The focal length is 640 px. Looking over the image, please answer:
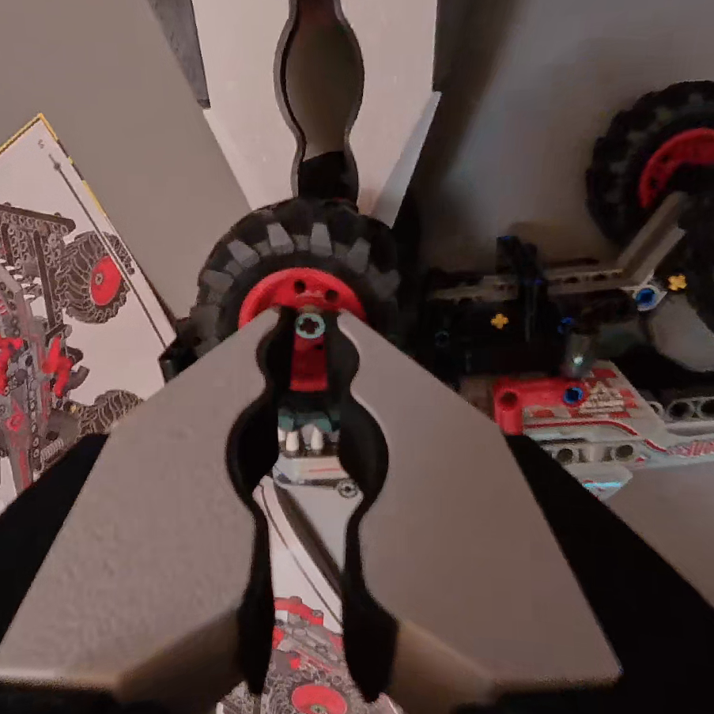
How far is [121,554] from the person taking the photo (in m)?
0.074

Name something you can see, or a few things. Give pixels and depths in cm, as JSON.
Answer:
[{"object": "red hub", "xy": [296, 273], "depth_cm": 14.2}]

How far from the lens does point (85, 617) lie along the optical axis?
0.218 ft

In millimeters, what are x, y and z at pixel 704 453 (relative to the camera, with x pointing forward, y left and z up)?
(195, -101, -29)

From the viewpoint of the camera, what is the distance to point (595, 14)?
247 millimetres

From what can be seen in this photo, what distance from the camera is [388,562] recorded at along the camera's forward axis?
2.99 inches

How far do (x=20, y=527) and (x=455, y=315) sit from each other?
13.4cm

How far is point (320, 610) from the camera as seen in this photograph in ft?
0.813

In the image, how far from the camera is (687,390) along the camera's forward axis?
0.621ft

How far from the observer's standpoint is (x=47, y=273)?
27.6cm

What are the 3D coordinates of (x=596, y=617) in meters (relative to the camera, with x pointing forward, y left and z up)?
(0.071, -0.026, -0.029)

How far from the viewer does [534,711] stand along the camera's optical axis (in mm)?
62
